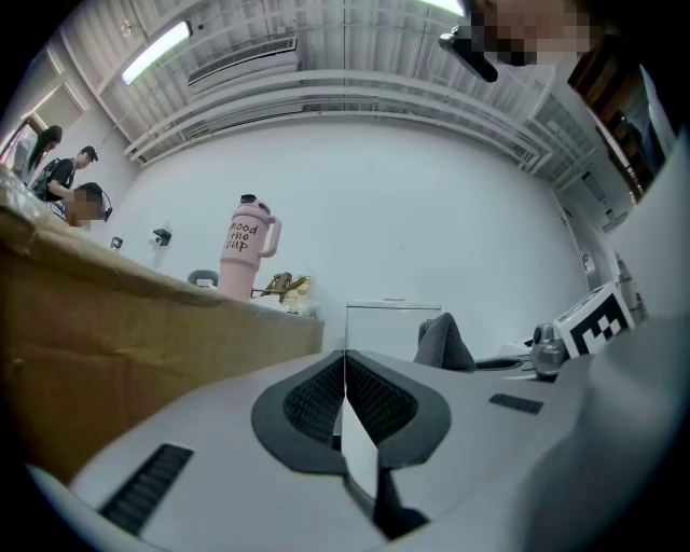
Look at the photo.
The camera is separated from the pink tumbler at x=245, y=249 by 30.3 cm.
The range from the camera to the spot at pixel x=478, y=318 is 74.3 cm.
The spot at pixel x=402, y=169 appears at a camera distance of 106.8 cm.
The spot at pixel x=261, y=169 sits 106.5 cm from the camera.
